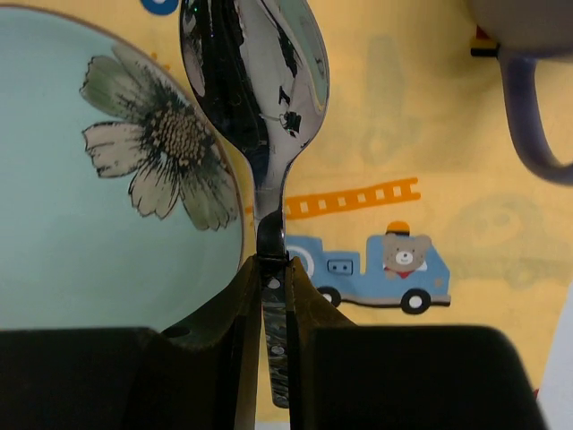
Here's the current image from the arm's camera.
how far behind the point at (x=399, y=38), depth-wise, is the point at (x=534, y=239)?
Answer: 3.5 centimetres
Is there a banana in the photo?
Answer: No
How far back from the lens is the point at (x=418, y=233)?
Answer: 20.2 centimetres
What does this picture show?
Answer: A dark gripper holds a shiny metal spoon over a yellow surface printed with a cartoon vehicle, with a pale plate and part of a mug nearby.
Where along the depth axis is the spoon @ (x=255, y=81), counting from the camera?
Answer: 10.5 centimetres
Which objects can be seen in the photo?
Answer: Spoon, plate, mug, gripper, printed yellow mat
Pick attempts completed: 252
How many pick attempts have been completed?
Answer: 252 pick attempts
